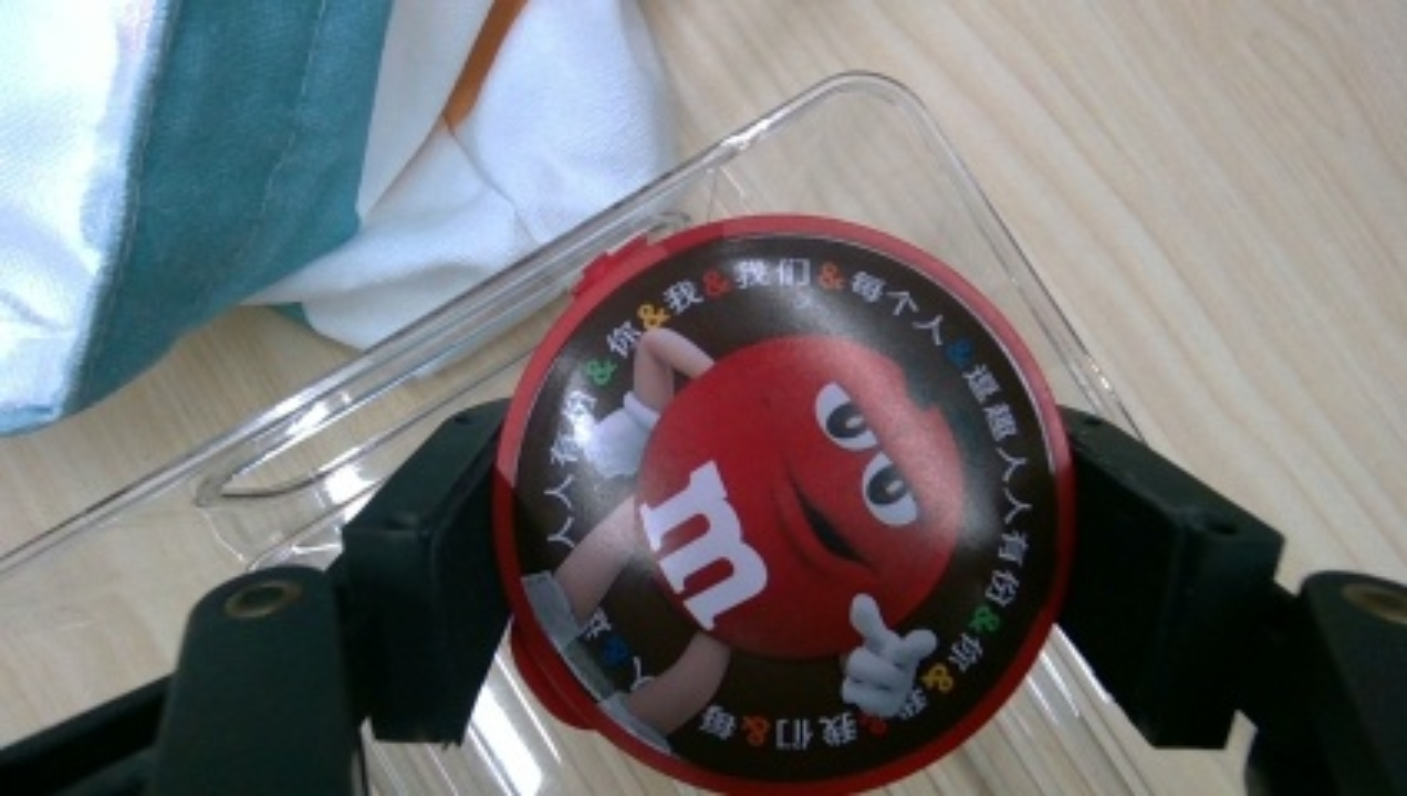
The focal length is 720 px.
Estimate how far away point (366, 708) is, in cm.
6.6
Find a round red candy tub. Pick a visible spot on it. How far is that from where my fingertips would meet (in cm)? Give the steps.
Where the fingertips would meet: at (759, 439), depth ≈ 11.2 cm
Round red candy tub: at (788, 499), depth ≈ 7.4 cm
Forward = object depth - fingertip depth = 7.4 - 11.2 = -3.8 cm
Right of the fingertips ≈ 0.0 cm
Down from the fingertips ≈ 0.4 cm
Distance = √(forward² + right² + down²) = √((-3.8)² + 0.0² + 0.4²) = 3.8 cm
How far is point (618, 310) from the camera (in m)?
0.074
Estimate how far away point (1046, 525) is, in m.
0.076
